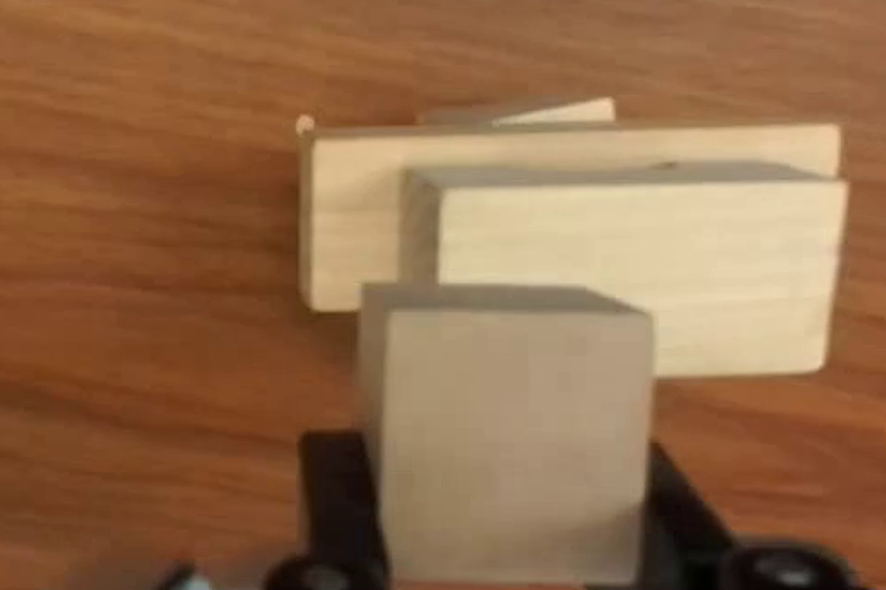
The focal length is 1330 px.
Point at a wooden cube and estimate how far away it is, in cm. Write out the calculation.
Location: (505, 367)
Edges: (365, 433), (649, 433)
Apparent span = 649 - 365 = 284 px
Real span ≈ 3.3 cm
Distance = focal length · real span / apparent span = 1330 · 3.3 / 284 = 15.5 cm
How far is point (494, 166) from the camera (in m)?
0.215
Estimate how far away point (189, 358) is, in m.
0.286
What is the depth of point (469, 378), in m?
0.154
